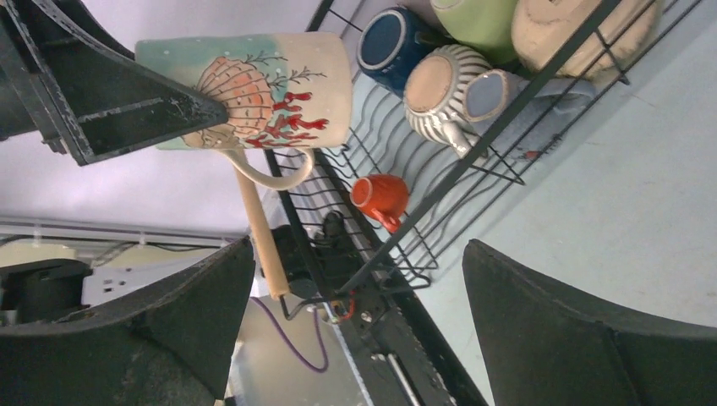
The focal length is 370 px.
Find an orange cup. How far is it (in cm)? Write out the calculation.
Location: (380, 192)
Edges: (359, 179), (403, 211)
Apparent size = √((403 - 359)² + (211 - 179)²) = 54 px
Physical size ≈ 7.0 cm
Depth = focal length · physical size / apparent size = 370 · 7.0 / 54 = 48.0 cm
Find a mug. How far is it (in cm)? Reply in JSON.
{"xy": [275, 75], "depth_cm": 24.4}
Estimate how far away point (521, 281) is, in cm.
9.8
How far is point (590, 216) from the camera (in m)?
0.333
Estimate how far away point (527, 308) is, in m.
0.093
